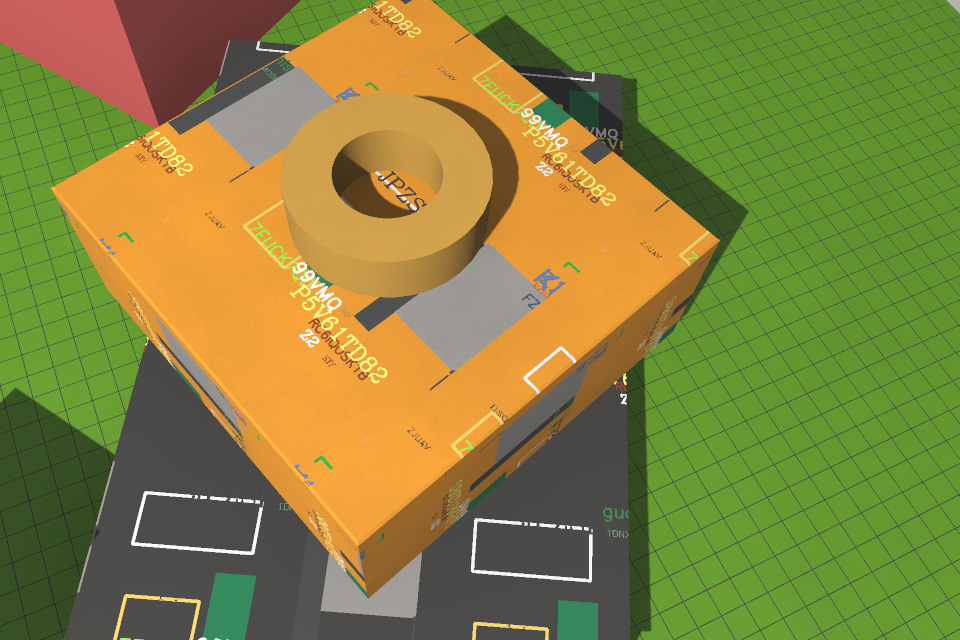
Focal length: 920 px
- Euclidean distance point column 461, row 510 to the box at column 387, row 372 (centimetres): 6.1
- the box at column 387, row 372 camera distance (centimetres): 25.6
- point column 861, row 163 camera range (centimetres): 42.0
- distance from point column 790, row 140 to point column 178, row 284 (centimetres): 28.9
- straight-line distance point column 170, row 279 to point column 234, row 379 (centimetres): 3.8
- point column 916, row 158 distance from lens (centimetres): 42.4
